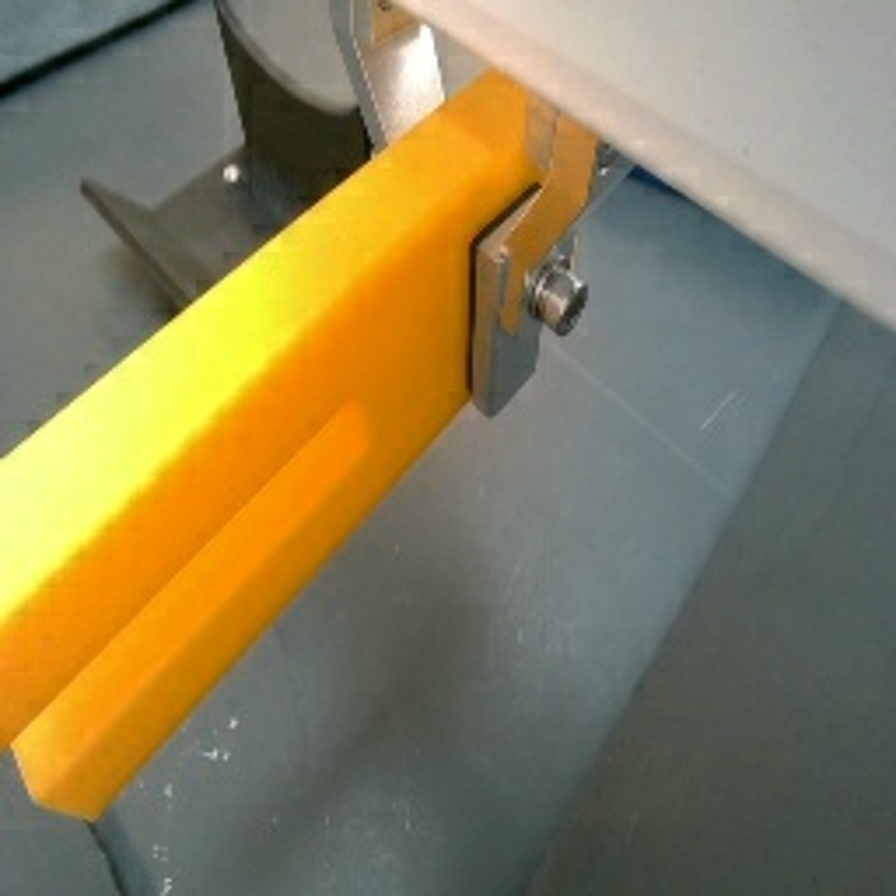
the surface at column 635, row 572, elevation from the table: 0.0 centimetres
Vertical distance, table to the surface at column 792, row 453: 1.7 centimetres
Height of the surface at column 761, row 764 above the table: 4.7 centimetres
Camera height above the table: 21.6 centimetres
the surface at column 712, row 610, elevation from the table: 1.8 centimetres
